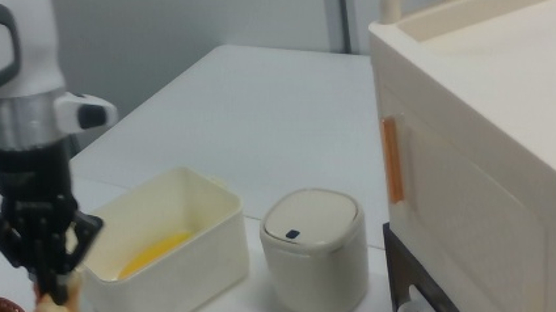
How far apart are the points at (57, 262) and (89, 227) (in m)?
0.060
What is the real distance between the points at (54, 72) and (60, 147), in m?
0.074
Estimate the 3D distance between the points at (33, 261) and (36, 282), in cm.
2.5
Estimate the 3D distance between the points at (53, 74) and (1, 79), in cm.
6.5
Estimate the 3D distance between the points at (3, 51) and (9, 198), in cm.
15.7
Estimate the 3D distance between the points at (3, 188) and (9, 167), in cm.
2.6
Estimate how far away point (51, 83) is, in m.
0.757
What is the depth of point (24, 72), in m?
0.735
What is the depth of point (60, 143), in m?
0.796
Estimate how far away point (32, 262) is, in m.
0.828
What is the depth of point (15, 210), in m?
0.814
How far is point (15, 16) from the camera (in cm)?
71.5
